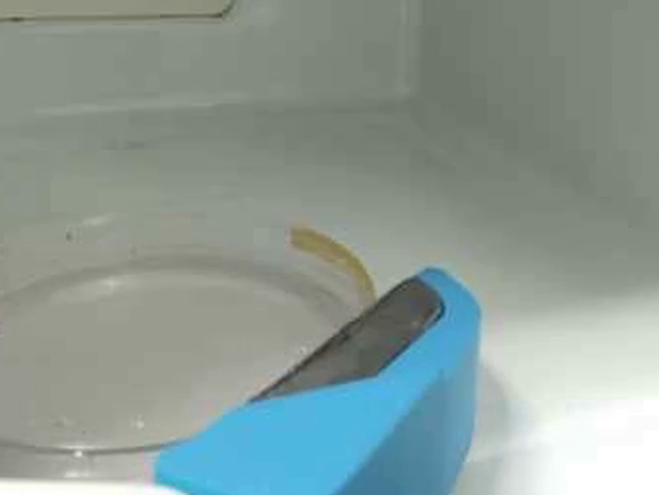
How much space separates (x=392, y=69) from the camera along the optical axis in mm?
383

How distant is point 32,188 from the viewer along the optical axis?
296 millimetres

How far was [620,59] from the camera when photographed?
0.26m

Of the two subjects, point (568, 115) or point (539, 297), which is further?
point (568, 115)

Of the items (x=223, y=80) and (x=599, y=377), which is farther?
(x=223, y=80)

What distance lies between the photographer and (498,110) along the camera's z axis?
332mm

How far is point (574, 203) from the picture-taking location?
28.1 centimetres

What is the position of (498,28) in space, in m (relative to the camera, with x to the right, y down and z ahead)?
(0.064, -0.083, 0.326)

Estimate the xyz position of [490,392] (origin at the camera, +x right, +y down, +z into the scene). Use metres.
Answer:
(0.035, 0.032, 0.193)

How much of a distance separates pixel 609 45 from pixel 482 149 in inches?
2.90

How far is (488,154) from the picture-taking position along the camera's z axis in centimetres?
32.2

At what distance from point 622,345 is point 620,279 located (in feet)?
0.11

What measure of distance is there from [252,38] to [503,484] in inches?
9.69

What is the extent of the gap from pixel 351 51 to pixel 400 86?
28mm

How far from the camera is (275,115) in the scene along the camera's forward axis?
1.202 feet

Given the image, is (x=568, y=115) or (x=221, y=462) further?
(x=568, y=115)

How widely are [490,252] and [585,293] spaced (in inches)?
1.28

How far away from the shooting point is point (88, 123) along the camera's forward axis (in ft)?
1.16

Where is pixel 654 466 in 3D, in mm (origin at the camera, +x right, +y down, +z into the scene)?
(64, 43, 170)

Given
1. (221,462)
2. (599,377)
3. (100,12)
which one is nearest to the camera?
(221,462)

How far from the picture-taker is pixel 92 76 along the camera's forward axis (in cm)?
35.5

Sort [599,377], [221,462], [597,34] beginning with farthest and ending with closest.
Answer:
[597,34] > [599,377] > [221,462]

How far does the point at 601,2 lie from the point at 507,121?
0.223 feet
